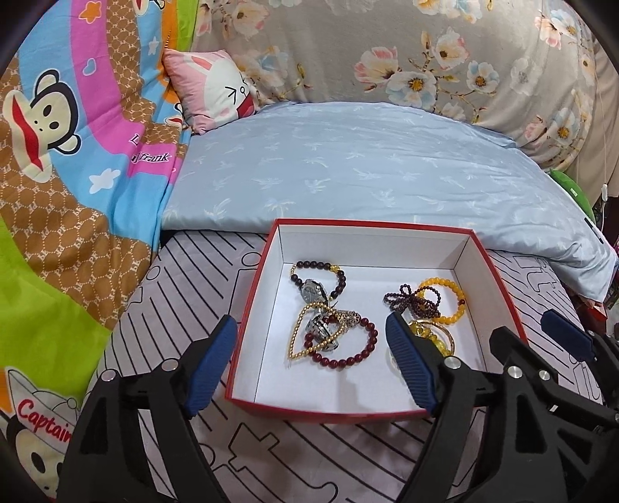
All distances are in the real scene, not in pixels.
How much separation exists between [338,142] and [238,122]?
0.42 m

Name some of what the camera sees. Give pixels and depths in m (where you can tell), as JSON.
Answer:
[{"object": "tangled dark-red bracelets", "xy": [328, 329]}, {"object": "gold bangle", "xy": [433, 334]}, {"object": "red box", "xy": [360, 415], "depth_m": 0.107}]

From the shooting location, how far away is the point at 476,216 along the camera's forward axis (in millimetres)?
299

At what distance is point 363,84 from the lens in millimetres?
790

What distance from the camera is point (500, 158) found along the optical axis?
60.0 cm

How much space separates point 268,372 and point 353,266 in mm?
156

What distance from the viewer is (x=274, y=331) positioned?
220 millimetres

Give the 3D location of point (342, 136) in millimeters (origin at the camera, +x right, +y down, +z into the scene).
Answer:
(87, -300, 565)

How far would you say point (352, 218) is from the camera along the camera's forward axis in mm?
296

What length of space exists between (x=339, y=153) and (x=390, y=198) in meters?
0.19

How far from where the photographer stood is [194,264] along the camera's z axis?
0.29m

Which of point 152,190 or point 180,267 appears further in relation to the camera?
point 152,190

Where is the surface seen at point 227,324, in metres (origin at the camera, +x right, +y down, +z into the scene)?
(-0.037, 0.033, 0.099)

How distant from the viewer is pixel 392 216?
29.7 centimetres

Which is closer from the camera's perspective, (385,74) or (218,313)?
(218,313)

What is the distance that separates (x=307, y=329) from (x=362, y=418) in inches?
4.27

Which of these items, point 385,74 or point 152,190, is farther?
point 385,74

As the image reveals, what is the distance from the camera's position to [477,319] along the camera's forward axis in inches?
8.05
